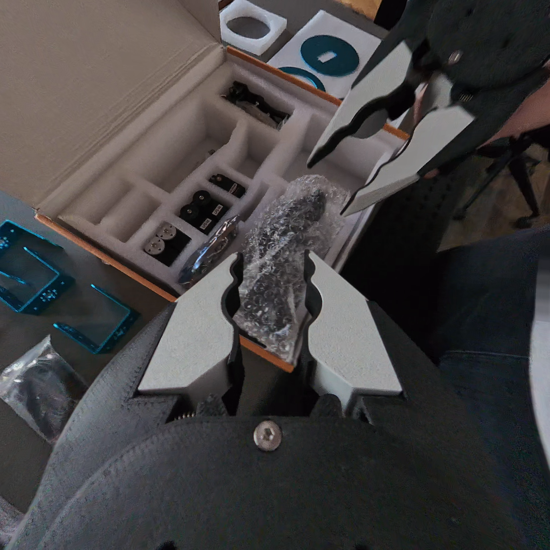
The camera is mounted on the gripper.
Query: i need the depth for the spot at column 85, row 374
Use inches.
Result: The depth is 10.2 in.
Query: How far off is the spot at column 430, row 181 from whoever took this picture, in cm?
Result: That's 36.9 cm.
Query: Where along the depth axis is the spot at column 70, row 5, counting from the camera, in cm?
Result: Looks like 25.2 cm.
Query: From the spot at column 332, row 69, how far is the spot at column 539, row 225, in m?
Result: Straight line: 1.626 m.
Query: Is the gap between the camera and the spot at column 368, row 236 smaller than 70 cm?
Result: Yes
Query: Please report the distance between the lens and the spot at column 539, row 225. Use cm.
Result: Looks like 130.3 cm.
